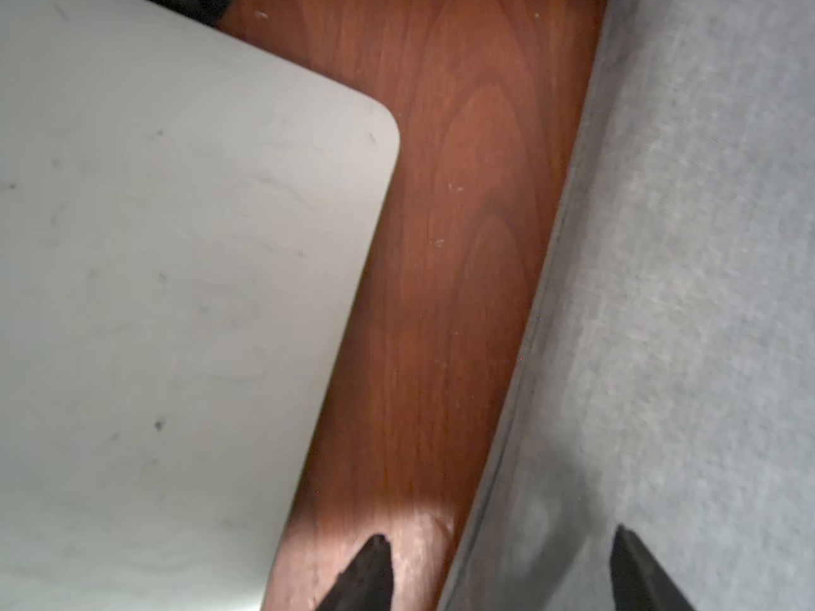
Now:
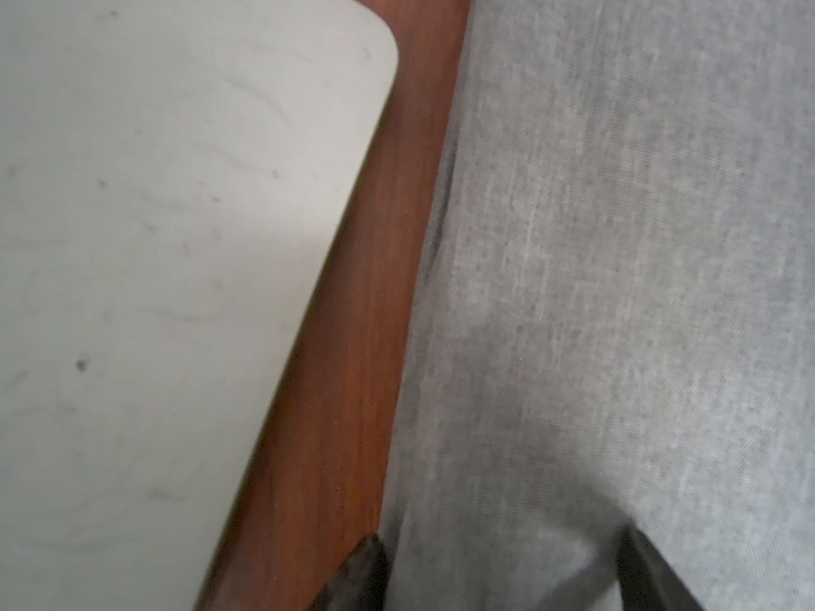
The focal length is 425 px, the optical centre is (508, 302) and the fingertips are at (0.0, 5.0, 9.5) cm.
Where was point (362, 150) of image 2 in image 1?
[373, 222]
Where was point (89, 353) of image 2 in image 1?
[164, 415]
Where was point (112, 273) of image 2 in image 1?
[176, 349]
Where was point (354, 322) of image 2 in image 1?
[375, 363]
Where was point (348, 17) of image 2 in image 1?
[353, 107]
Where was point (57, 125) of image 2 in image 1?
[123, 232]
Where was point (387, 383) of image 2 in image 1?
[405, 417]
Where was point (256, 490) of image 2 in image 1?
[302, 509]
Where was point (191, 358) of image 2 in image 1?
[244, 412]
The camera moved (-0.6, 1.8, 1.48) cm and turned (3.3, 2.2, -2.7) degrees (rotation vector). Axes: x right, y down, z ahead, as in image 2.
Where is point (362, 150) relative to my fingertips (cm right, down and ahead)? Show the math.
In image 1: (373, 222)
Lens distortion: small
With the camera's turn undone = (373, 222) rotated by (-3.3, -2.2, 2.7) degrees = (360, 240)
Disparity in y = 240 - 150 = 90 px
Pixels from centre = 240 - 302 = -62 px
Depth = (focal length * move down - pixels from centre * move ahead) / disparity = (425 * 1.8 - (-62) * 1.48) / 90 = (765 - (-91.76)) / 90 = 856.76 / 90 = 9.5 cm
Right of the camera ≈ -3.3 cm
Down from the camera ≈ -3.2 cm
From the fingertips = (right, down, depth) - fingertips = (-3.3, -3.2, 9.5) - (0.0, 5.0, 9.5) = (-3.3, -8.2, 0.0) cm
If I closed now, would that point be between the fingertips? no
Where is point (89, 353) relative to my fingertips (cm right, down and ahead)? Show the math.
In image 1: (164, 415)
Lens distortion: small
With the camera's turn undone = (164, 415) rotated by (-3.3, -2.2, 2.7) degrees = (124, 428)
Disparity in y = 428 - 353 = 75 px
Pixels from centre = 428 - 302 = 126 px
Depth = (focal length * move down - pixels from centre * move ahead) / disparity = (425 * 1.8 - 126 * 1.48) / 75 = (765 - 186.48) / 75 = 578.52 / 75 = 7.7 cm
Right of the camera = (x - centre x) * depth / focal length = (89 - 508) * 7.7 / 425 = -7.6 cm
Down from the camera = (y - centre y) * depth / focal length = (353 - 302) * 7.7 / 425 = 0.9 cm
From the fingertips = (right, down, depth) - fingertips = (-7.6, 0.9, 7.7) - (0.0, 5.0, 9.5) = (-7.6, -4.1, -1.8) cm
If I closed now, would that point be between the fingertips? no
